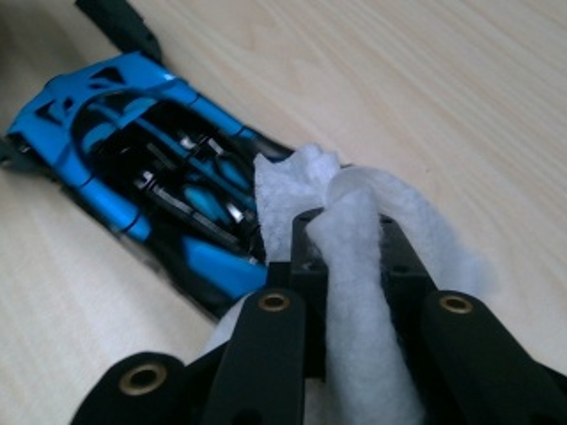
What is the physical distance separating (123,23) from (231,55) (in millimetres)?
56

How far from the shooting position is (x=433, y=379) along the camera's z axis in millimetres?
60

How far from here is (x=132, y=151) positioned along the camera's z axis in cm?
14.5

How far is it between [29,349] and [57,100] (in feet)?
0.316

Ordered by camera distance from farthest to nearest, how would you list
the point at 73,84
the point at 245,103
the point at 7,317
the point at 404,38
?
the point at 404,38
the point at 245,103
the point at 73,84
the point at 7,317

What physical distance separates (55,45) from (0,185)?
88mm

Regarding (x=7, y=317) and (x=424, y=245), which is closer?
(x=424, y=245)

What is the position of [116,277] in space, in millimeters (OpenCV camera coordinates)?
(-62, 24, 147)

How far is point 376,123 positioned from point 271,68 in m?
0.063

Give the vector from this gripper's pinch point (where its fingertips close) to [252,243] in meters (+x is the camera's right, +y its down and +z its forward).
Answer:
(-0.024, 0.003, 0.010)

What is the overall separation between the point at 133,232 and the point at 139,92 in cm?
6.4

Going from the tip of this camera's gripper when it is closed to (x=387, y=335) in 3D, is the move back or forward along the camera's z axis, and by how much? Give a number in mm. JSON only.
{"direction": "back", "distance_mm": 40}

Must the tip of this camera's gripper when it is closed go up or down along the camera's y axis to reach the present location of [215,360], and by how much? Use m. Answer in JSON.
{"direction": "down", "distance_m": 0.018}

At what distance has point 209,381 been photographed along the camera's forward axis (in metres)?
0.062

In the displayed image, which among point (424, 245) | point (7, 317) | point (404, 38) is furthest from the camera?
point (404, 38)

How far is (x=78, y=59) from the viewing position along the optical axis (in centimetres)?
20.3

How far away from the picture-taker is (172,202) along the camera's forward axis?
0.453 feet

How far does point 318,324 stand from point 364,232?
2.4 centimetres

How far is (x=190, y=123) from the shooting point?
15.3cm

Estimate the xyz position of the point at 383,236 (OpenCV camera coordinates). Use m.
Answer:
(0.024, 0.006, 0.090)

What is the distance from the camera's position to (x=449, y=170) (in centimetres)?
17.2

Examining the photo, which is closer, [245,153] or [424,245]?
[424,245]

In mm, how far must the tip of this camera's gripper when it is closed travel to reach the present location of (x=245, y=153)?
52

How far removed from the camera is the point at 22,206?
0.529 ft

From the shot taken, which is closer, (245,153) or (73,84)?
(245,153)

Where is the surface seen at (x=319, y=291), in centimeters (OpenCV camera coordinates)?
(0.7, 1.6, 7.6)

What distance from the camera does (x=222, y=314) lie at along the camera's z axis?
12.0 centimetres
